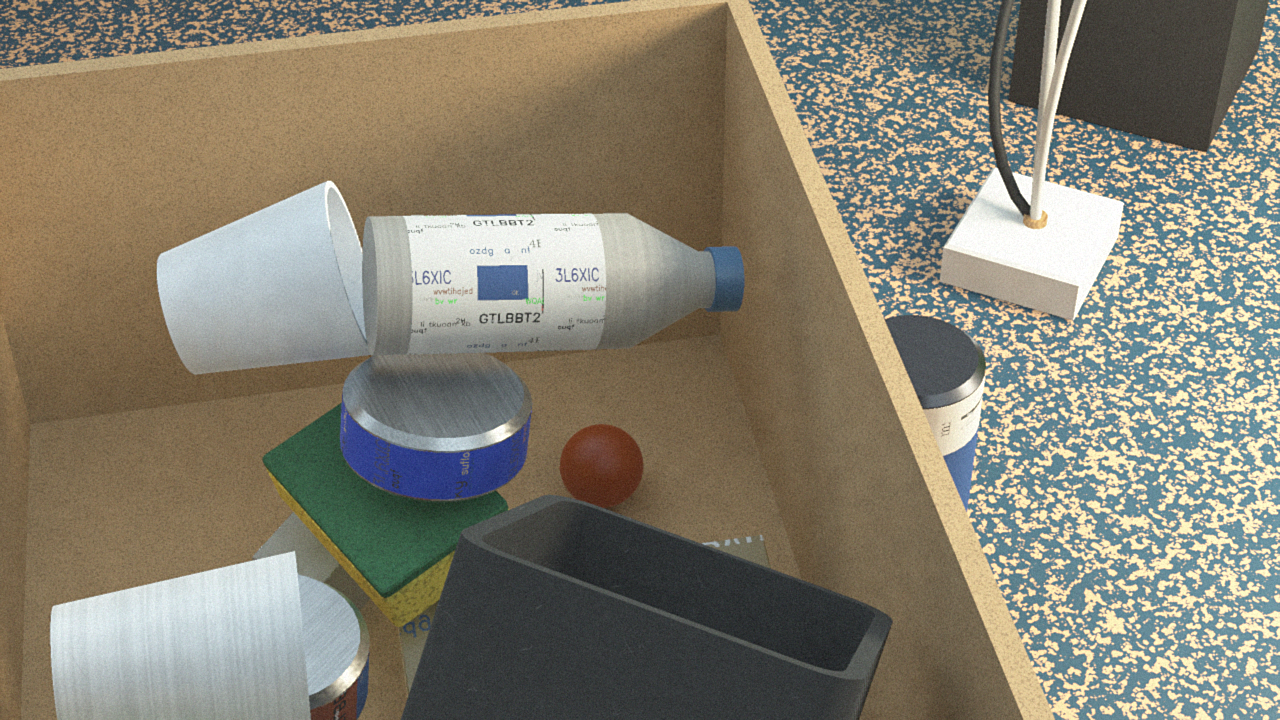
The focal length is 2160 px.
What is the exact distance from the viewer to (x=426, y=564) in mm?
954

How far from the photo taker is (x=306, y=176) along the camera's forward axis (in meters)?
1.09

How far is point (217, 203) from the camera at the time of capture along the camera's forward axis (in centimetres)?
109.0

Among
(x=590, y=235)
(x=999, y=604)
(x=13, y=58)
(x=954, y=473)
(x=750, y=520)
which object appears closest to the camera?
(x=999, y=604)

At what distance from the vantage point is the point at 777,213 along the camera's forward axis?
1.02 meters

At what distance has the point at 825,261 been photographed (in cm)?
93.0

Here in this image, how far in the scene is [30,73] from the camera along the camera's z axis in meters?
1.02

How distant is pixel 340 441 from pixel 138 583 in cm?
16.8

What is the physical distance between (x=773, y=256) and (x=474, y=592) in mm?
370

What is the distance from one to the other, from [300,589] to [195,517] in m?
0.20

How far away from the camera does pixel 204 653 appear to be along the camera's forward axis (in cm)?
80.6

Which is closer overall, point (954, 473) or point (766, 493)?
point (954, 473)

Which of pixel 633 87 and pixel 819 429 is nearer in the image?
pixel 819 429

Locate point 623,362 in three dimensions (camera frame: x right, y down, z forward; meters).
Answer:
(-0.009, 0.001, 1.195)

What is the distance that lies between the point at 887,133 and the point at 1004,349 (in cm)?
21.3

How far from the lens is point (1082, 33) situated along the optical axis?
132.9cm

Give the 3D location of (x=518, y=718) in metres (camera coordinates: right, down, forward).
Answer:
(-0.040, 0.118, 0.708)
